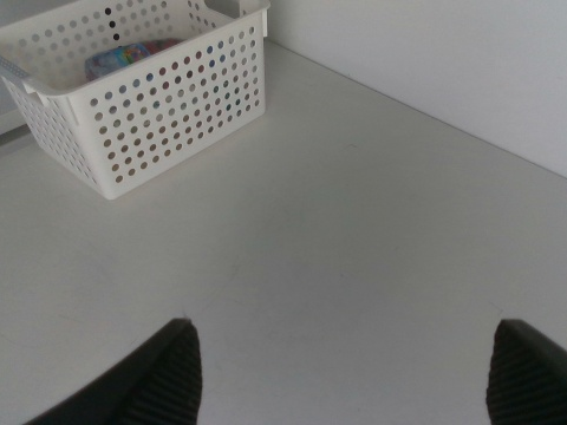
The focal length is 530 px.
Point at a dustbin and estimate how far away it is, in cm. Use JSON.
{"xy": [144, 106], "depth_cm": 54.1}
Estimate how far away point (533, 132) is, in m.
0.60
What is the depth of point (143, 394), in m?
0.09
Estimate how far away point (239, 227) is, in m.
0.56
